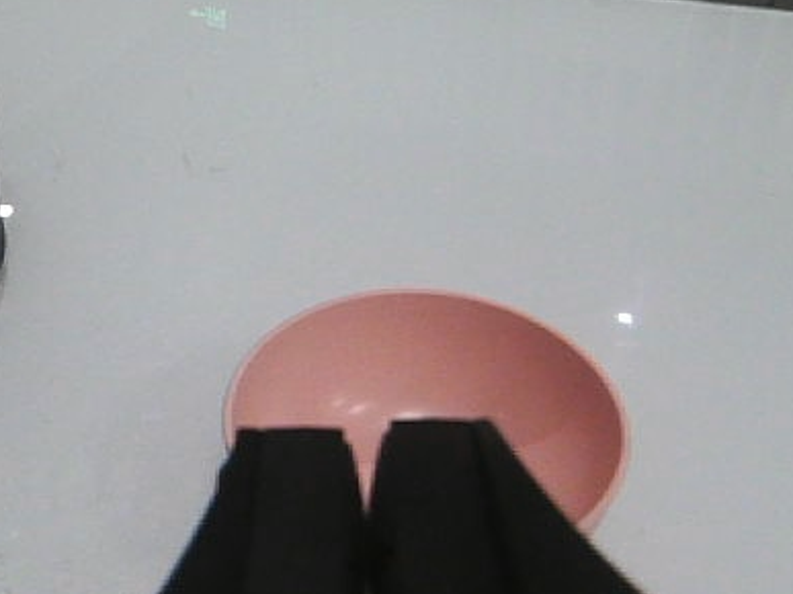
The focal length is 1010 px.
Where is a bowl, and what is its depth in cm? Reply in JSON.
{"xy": [363, 361], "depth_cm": 39.4}
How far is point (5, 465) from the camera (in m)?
0.390
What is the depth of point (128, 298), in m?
0.481
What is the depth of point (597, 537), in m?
0.366
